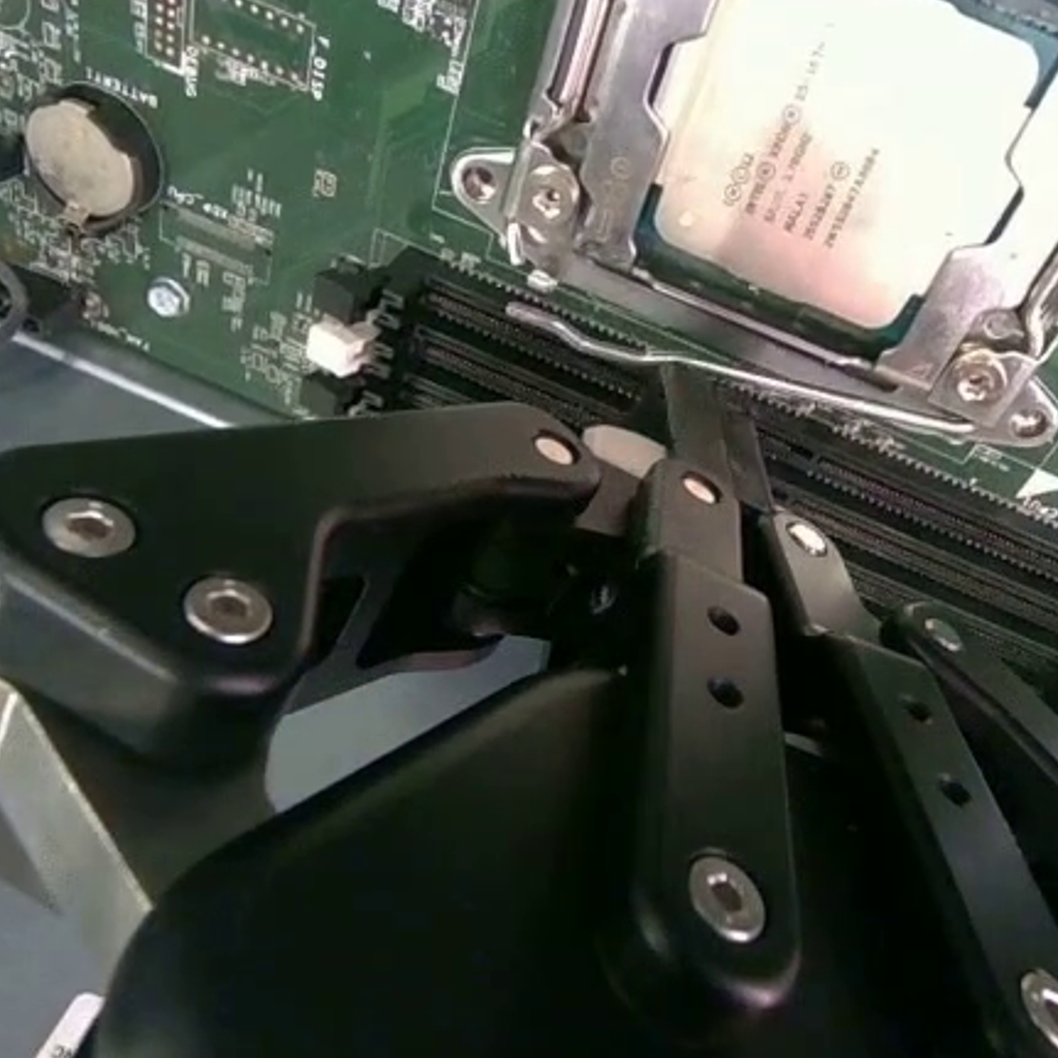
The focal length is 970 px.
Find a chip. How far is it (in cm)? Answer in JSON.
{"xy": [821, 177], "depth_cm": 13.3}
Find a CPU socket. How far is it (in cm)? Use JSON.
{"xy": [850, 141], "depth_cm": 12.9}
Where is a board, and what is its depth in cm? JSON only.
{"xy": [310, 47], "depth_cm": 14.8}
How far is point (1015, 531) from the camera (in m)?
0.165
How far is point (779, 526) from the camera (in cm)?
12.5
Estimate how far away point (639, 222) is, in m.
0.144
